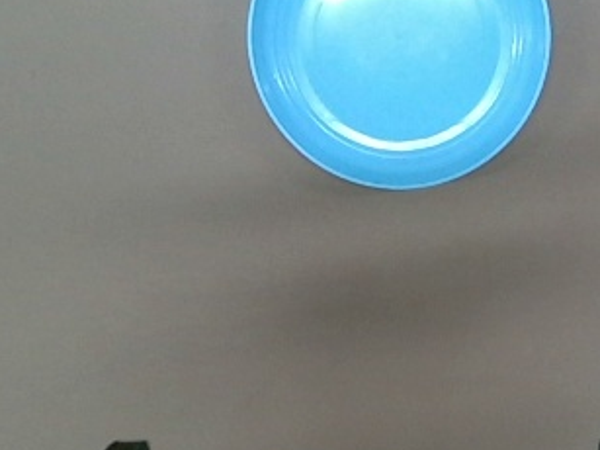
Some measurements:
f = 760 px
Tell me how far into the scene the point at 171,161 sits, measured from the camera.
Approximately 0.55 m.
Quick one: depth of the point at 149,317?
0.58 m.
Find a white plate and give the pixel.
I can't see the white plate here.
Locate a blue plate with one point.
399,36
